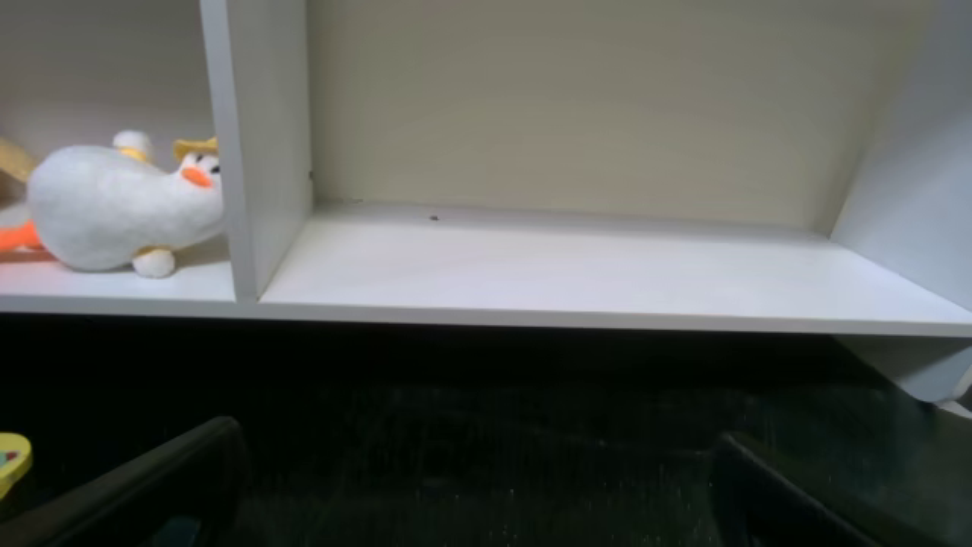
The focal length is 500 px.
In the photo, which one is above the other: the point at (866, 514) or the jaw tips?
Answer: the jaw tips
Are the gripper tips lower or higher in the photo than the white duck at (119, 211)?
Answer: lower
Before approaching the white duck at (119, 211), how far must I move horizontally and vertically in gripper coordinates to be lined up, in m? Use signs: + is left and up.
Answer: (0.216, -0.028)
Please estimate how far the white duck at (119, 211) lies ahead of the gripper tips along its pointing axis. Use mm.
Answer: 194
